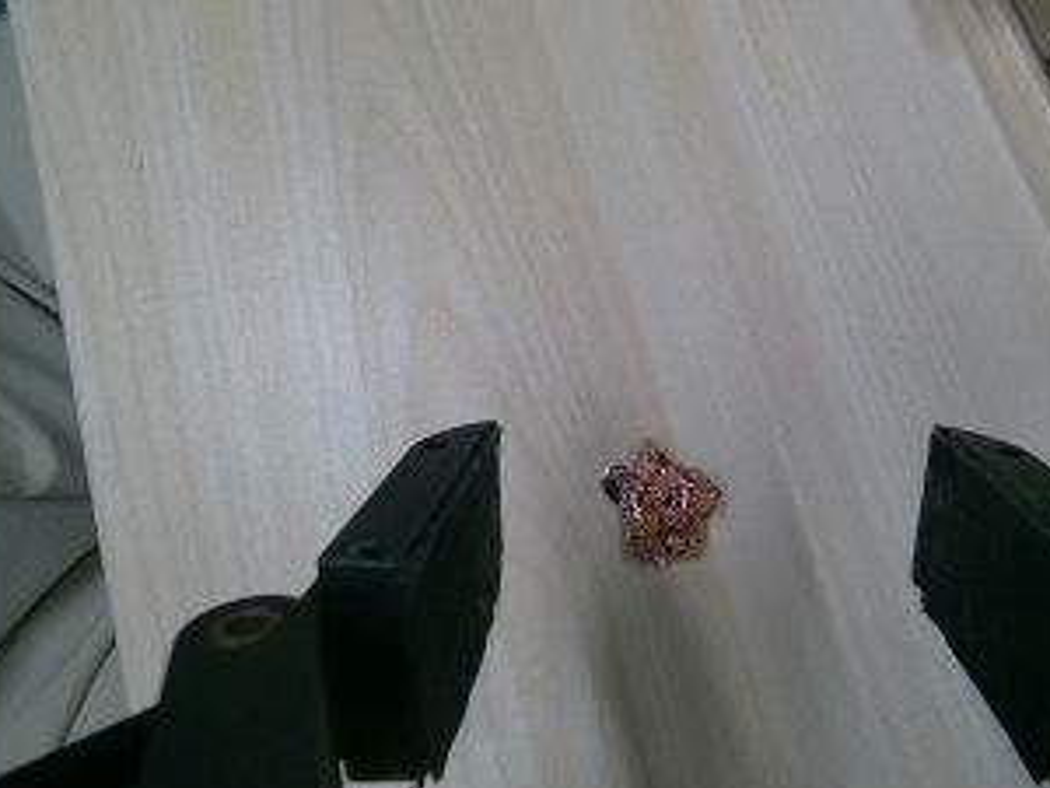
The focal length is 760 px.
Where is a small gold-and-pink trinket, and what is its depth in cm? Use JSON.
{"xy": [659, 506], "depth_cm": 13.6}
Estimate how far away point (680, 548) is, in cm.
13.6
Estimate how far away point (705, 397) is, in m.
0.142
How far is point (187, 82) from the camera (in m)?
0.156
